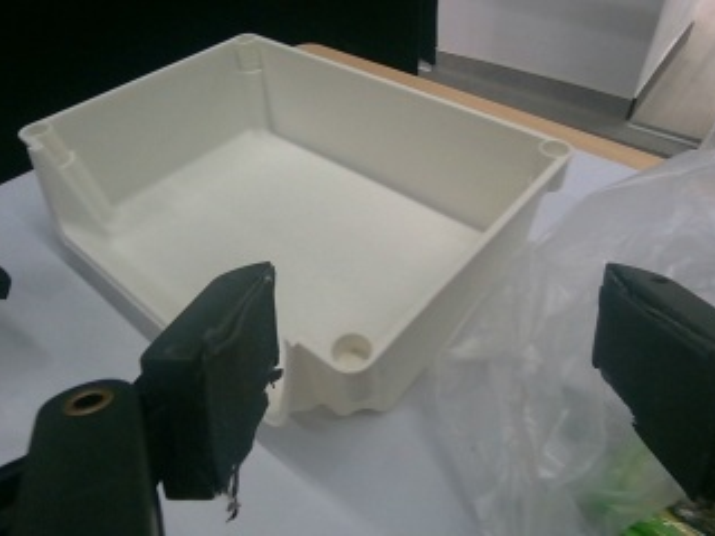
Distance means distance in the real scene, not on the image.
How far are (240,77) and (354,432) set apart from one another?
315 millimetres

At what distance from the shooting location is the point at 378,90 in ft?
1.113

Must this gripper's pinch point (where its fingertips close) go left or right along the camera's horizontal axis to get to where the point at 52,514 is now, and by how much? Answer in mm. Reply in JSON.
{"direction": "left", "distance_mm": 47}

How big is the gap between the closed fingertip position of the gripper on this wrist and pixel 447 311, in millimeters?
126

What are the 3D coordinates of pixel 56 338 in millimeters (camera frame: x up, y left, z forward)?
(-43, 182, 309)

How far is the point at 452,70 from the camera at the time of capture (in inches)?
72.67

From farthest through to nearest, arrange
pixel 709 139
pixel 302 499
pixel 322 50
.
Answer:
1. pixel 709 139
2. pixel 322 50
3. pixel 302 499

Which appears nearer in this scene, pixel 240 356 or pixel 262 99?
pixel 240 356

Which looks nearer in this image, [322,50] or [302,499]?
[302,499]

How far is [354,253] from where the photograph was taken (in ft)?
1.101

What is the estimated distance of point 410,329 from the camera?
0.198m

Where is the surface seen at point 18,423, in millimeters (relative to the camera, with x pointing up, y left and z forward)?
(-83, 180, 273)

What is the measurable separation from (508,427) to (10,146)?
1.049m

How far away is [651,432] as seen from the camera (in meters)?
0.078

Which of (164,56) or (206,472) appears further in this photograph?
(164,56)

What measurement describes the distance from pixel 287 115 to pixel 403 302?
21.6 cm

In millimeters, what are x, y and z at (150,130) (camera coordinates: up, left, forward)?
(105, 156, 381)

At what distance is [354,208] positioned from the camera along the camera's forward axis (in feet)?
1.202

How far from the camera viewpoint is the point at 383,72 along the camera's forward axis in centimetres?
55.2

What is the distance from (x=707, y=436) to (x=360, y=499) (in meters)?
0.189

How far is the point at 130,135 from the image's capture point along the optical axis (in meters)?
0.371

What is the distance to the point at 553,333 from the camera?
0.740 ft

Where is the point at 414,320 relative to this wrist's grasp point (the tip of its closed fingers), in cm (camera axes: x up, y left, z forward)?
(-1.5, -0.6, 8.6)

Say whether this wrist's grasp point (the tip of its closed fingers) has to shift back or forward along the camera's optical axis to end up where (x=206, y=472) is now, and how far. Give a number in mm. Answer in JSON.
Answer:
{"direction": "back", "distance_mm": 40}

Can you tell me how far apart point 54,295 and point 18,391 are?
0.229ft

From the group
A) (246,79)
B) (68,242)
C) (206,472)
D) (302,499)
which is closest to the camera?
(206,472)

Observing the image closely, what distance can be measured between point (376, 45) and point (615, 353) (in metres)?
1.520
